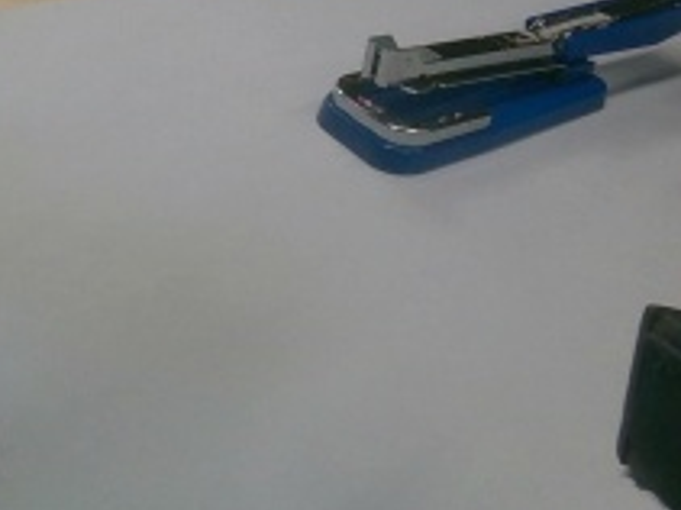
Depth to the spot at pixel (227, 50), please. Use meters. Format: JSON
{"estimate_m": 0.345}

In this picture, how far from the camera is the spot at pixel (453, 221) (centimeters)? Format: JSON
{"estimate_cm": 25.9}

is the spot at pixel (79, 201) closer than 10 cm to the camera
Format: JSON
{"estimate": false}

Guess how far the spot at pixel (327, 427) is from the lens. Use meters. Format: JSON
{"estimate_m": 0.180}

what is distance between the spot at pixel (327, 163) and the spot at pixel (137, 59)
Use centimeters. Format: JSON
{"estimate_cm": 11.6}

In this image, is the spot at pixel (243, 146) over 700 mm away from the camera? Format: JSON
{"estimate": false}

